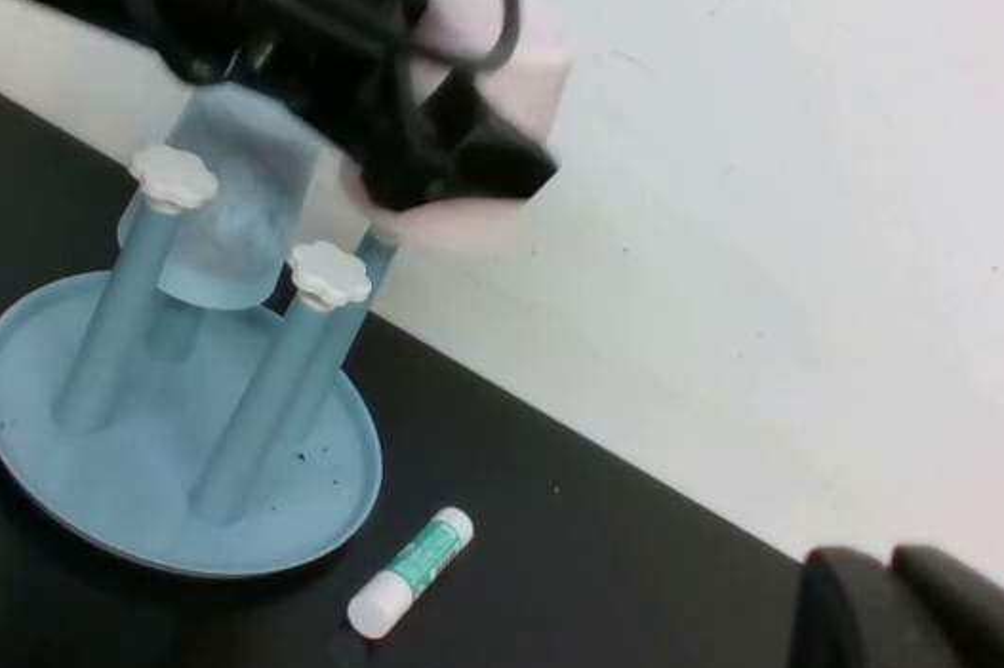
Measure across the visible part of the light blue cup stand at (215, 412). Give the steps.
Real size: about 17.6 cm
Opposite edges: (5, 312), (378, 490)
Size in pixels = sqrt((378 - 5)^2 + (490 - 312)^2) = 413 px
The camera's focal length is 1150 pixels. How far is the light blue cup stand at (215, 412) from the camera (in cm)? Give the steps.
Distance from the camera = focal length * real size / size in pixels = 1150 * 17.6 / 413 = 49.0 cm
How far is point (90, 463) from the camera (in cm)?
45.7
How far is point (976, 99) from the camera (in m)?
0.490
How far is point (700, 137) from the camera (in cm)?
53.0
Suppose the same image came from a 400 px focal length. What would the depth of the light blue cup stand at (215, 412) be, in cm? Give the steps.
Distance from the camera = focal length * real size / size in pixels = 400 * 17.6 / 413 = 17.0 cm
